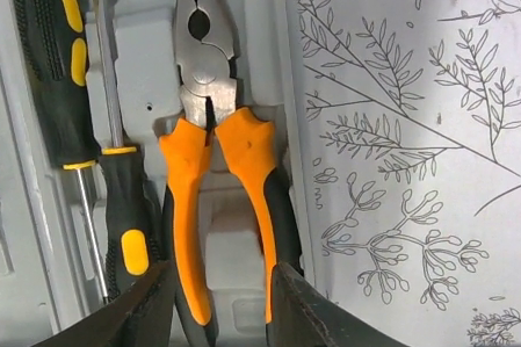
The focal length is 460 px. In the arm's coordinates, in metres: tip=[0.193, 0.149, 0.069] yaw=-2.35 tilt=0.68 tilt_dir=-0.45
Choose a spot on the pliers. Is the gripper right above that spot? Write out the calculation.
Pliers: at (202, 28)
Where the gripper would land: (247, 238)
Gap right in the image ~ -0.019 m
Gap up in the image ~ 0.082 m
Image right, in the arm's axes = (cos(yaw), sin(yaw)) = (cos(-2.35), sin(-2.35)) = (-0.703, -0.711)
Image up, in the arm's axes = (-sin(yaw), cos(yaw)) = (0.711, -0.703)
Move = gap right * image right + gap up * image up = -0.019 * (-0.703, -0.711) + 0.082 * (0.711, -0.703) = (0.072, -0.044) m
New position = tip + move = (0.193, 0.149) + (0.072, -0.044) = (0.265, 0.105) m
Length of the move = sqrt(0.072**2 + (-0.044)**2) = 0.084 m
Lined up (within 0.02 m)? 0.084 >= 0.02, so no
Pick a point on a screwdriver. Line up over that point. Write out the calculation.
Screwdriver: at (48, 11)
Where the gripper would land: (247, 238)
Gap right in the image ~ -0.080 m
Gap up in the image ~ 0.091 m
Image right, in the arm's axes = (cos(yaw), sin(yaw)) = (cos(-2.35), sin(-2.35)) = (-0.703, -0.711)
Image up, in the arm's axes = (-sin(yaw), cos(yaw)) = (0.711, -0.703)
Move = gap right * image right + gap up * image up = -0.080 * (-0.703, -0.711) + 0.091 * (0.711, -0.703) = (0.121, -0.007) m
New position = tip + move = (0.193, 0.149) + (0.121, -0.007) = (0.314, 0.142) m
Length of the move = sqrt(0.121**2 + (-0.007)**2) = 0.121 m
Already lined up (within 0.02 m)? 0.121 >= 0.02, so no
